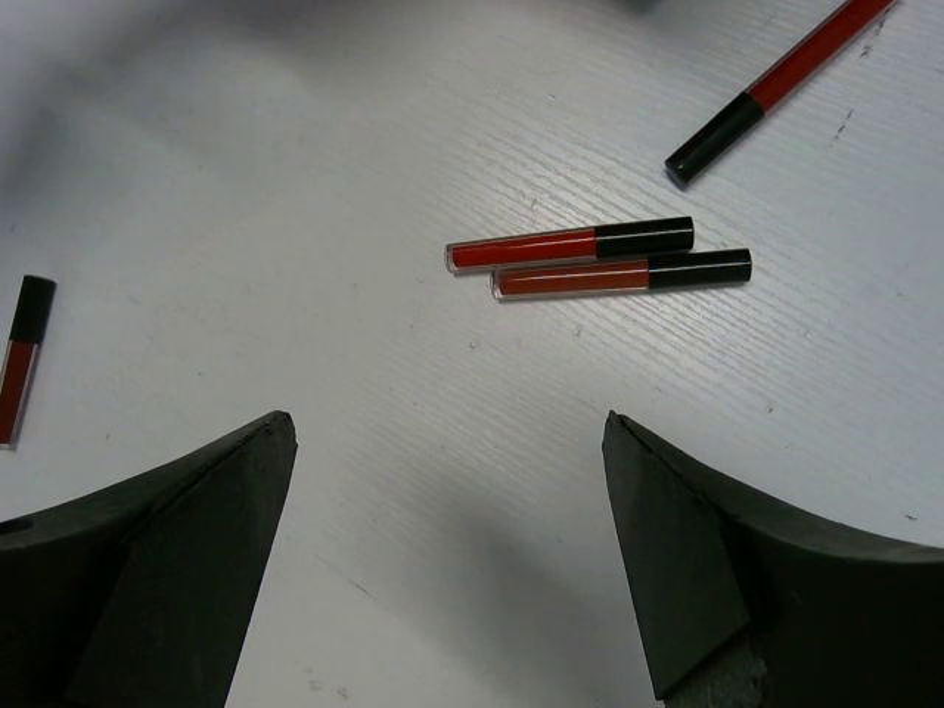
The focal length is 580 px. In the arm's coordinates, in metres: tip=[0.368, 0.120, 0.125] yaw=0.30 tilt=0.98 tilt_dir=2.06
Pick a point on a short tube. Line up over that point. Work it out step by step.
Short tube: pixel (22, 362)
Spot straight below the gripper: (527, 415)
Offset right in the image ≈ -0.295 m
Offset up in the image ≈ 0.026 m
Image right, in the arm's axes = (cos(yaw), sin(yaw)) = (cos(0.30), sin(0.30)) = (0.955, 0.296)
Image up, in the arm's axes = (-sin(yaw), cos(yaw)) = (-0.296, 0.955)
Move = offset right × image right + offset up × image up = -0.295 × (0.955, 0.296) + 0.026 × (-0.296, 0.955) = (-0.289, -0.062) m
New position = tip + move = (0.368, 0.120) + (-0.289, -0.062) = (0.079, 0.058) m
Length of the move = √((-0.289)² + (-0.062)²) = 0.296 m
Lined up already (within 0.02 m)? 0.296 ≥ 0.02, so no
